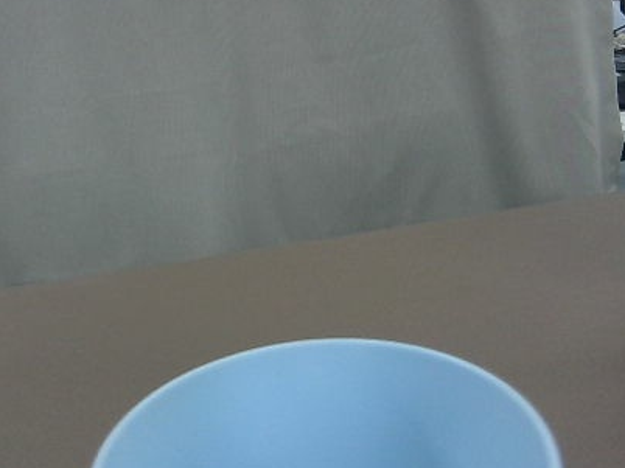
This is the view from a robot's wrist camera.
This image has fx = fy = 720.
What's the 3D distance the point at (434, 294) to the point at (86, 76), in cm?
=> around 78 cm
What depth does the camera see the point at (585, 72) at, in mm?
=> around 1071 mm
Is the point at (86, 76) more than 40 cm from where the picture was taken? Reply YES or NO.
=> YES
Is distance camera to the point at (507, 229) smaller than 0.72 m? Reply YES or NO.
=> YES
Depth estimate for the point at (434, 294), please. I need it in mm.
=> around 406 mm
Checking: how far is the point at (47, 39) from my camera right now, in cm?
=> around 101 cm
